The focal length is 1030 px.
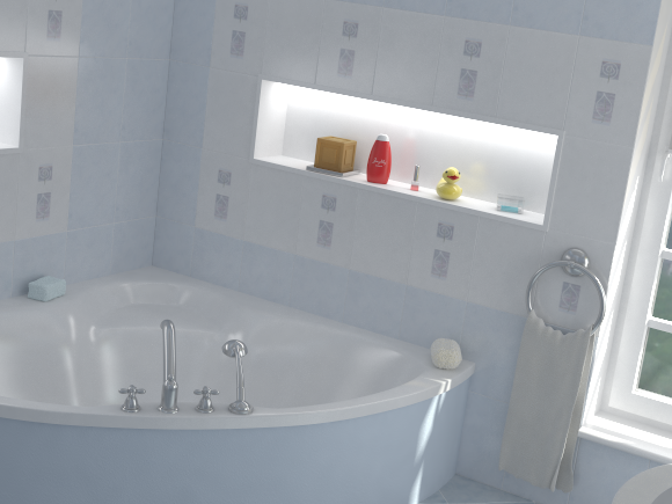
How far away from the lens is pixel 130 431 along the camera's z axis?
3005mm

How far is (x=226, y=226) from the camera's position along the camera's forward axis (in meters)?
4.27

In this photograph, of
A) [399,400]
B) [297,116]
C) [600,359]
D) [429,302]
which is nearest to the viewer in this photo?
[399,400]

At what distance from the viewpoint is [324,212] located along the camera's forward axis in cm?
401

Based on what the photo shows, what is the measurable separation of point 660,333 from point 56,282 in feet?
7.30

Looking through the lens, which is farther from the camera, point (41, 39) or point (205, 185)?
point (205, 185)

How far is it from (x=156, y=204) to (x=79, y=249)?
1.49ft

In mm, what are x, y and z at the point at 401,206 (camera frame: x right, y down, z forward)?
(245, -169, 3828)

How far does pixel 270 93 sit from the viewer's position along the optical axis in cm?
414

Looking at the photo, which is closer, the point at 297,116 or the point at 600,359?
the point at 600,359

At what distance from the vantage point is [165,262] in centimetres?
447

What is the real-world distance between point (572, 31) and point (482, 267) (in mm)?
888

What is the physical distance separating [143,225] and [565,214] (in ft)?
6.04

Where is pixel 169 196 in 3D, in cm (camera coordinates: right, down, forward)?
(-70, -24, 440)

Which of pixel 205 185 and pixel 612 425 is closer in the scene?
pixel 612 425

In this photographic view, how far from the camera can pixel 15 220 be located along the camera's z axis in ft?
12.5

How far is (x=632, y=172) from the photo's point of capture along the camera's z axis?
11.1ft

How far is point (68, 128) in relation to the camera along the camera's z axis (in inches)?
154

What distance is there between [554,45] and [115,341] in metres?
1.95

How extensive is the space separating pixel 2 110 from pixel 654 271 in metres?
2.38

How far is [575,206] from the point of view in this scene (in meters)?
3.47

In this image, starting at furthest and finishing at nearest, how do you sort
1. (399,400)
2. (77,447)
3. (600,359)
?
1. (600,359)
2. (399,400)
3. (77,447)

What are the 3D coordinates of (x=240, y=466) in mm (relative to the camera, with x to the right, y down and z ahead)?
(-284, 641, 3115)
